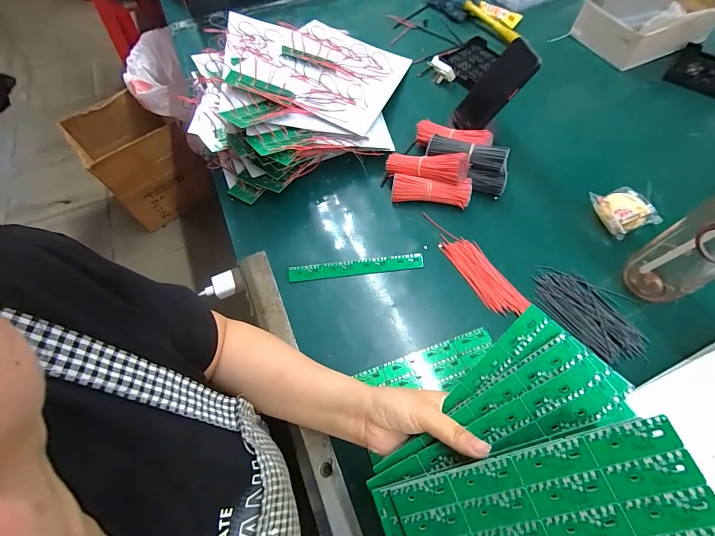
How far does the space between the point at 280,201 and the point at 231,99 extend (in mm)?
162

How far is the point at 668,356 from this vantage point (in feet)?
1.39

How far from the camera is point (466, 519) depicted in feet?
0.81

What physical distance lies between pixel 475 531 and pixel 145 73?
1518 millimetres

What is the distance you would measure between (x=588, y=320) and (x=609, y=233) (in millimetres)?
156

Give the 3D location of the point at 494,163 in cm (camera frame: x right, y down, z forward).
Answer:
(20.4, -15.6, 51.6)

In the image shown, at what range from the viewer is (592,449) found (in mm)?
223

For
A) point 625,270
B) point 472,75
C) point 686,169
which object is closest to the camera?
point 625,270

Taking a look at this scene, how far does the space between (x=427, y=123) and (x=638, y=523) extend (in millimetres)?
552

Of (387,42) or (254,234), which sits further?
(387,42)

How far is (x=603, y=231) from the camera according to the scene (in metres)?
0.53

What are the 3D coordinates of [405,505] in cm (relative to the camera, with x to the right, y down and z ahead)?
(3.7, 18.2, 26.4)

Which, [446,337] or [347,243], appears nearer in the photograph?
[446,337]

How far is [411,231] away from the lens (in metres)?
0.52

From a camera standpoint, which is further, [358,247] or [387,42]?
[387,42]

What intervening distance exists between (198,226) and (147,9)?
0.95 meters

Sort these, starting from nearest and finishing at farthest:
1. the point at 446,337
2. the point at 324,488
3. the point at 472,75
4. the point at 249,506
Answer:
the point at 249,506
the point at 324,488
the point at 446,337
the point at 472,75

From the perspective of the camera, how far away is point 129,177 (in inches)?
47.43

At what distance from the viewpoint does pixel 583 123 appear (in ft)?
2.20

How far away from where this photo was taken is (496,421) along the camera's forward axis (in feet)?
0.92

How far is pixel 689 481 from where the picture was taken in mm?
202

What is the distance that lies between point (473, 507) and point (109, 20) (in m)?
2.21

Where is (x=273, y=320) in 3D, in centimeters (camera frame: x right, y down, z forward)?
(-10.9, 6.8, 44.4)
